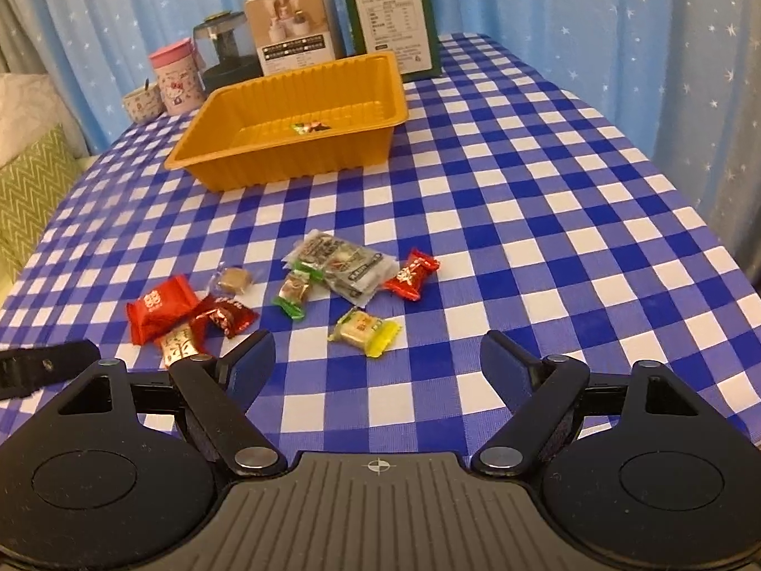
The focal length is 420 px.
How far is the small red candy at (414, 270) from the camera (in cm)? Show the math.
Physical size ≈ 3.9 cm
Edges: (399, 297), (425, 253)
Size in pixels = √((425 − 399)² + (297 − 253)²) = 51 px
Depth = focal length × physical size / size in pixels = 420 × 3.9 / 51 = 32.1 cm
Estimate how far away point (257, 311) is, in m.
0.32
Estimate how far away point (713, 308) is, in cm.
22.9
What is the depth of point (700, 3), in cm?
60.9
